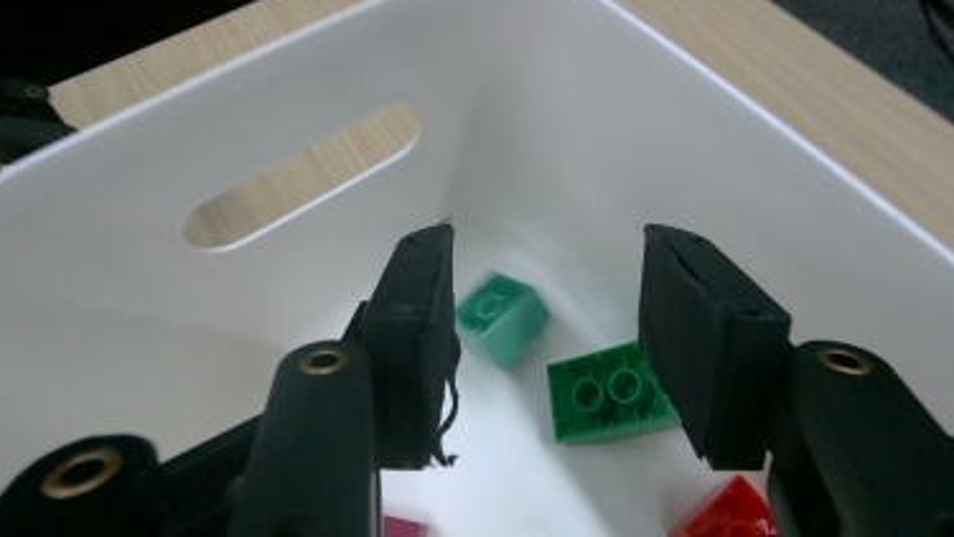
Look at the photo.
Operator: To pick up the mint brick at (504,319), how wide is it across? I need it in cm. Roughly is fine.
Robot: It measures about 4 cm.
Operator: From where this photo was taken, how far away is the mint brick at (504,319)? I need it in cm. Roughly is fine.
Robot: Its depth is about 23 cm.
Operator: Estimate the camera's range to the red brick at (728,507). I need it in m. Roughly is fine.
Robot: Around 0.19 m.
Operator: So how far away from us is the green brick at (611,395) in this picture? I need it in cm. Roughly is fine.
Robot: It's about 21 cm away.
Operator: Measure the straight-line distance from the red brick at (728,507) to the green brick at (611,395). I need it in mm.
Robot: Just about 54 mm.
